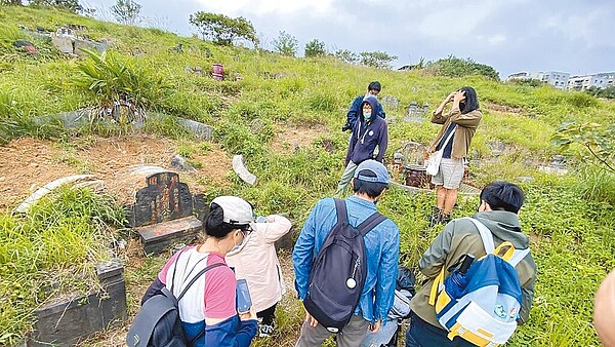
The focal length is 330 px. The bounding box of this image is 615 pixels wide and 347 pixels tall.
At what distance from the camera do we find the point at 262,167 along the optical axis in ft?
15.7

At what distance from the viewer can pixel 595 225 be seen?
148 inches

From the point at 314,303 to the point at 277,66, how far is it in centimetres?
942

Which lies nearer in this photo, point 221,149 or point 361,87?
point 221,149

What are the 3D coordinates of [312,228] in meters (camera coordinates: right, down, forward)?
(0.03, 0.32, 1.88)

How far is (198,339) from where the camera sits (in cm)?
140

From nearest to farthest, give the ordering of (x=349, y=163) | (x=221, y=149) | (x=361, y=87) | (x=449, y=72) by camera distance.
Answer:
(x=349, y=163) → (x=221, y=149) → (x=361, y=87) → (x=449, y=72)

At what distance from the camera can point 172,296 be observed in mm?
1386

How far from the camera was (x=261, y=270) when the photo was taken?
2.35 metres

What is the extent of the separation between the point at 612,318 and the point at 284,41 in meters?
14.0

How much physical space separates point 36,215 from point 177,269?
6.83 ft

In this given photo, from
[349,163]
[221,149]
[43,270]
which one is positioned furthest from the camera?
[221,149]

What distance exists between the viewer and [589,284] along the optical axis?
2945mm

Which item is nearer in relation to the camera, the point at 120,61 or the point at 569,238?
the point at 569,238

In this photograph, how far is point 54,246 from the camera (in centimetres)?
246

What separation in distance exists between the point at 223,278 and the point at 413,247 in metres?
2.39

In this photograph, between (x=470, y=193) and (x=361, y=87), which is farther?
(x=361, y=87)

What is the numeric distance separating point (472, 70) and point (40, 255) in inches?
725

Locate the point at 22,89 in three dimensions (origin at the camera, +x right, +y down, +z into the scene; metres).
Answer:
(-3.70, -1.08, 4.22)

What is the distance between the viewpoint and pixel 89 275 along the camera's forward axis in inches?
94.6

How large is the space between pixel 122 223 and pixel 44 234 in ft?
2.22

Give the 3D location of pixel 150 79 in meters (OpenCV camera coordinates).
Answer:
(-2.43, -1.45, 5.04)

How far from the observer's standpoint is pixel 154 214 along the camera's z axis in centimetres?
336
